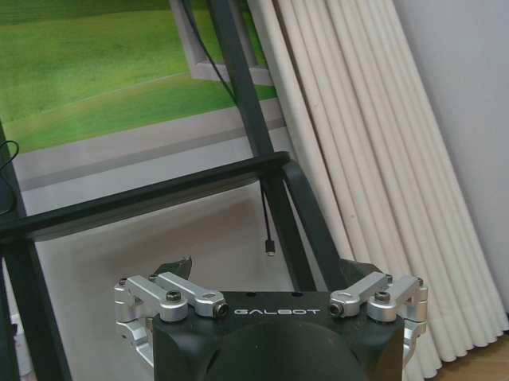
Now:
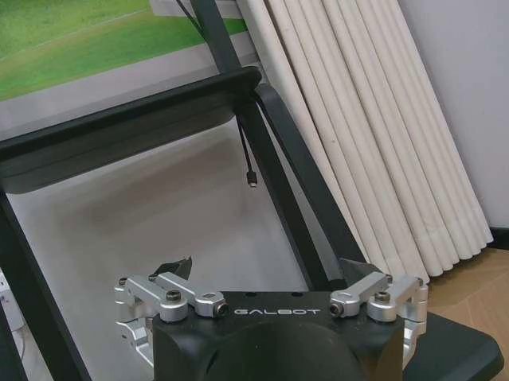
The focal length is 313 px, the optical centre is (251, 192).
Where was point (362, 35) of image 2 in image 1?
[388, 115]
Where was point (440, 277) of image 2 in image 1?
[452, 363]
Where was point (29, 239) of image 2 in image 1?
[47, 282]
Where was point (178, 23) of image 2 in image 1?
[212, 86]
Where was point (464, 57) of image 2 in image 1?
[486, 146]
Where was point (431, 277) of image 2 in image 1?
[443, 362]
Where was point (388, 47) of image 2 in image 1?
[411, 127]
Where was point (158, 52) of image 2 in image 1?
[192, 113]
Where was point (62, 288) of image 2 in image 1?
[72, 335]
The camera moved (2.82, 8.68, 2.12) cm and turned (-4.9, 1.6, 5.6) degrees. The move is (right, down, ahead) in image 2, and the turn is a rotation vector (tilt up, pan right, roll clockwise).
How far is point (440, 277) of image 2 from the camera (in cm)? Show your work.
Same point in image 1: (452, 363)
Lens distortion: small
Without the rotation = (452, 363) rotated by (4.9, -1.6, -5.6) degrees = (446, 309)
Disparity in y = 309 - 277 = 32 px
Pixels from centre = 309 - 192 = 117 px
Depth = (focal length * move down - pixels from centre * move ahead) / disparity = (313 * 8.68 - 117 * 2.12) / 32 = (2716.84 - 248.04) / 32 = 2468.8 / 32 = 77.2 cm
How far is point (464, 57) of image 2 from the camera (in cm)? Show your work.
Same point in image 1: (486, 146)
Lens distortion: small
Without the rotation = (486, 146) rotated by (4.9, -1.6, -5.6) degrees = (470, 97)
Disparity in y = 97 - 57 = 40 px
Pixels from centre = 97 - 192 = -95 px
Depth = (focal length * move down - pixels from centre * move ahead) / disparity = (313 * 8.68 - (-95) * 2.12) / 40 = (2716.84 - (-201.4)) / 40 = 2918.24 / 40 = 73.0 cm
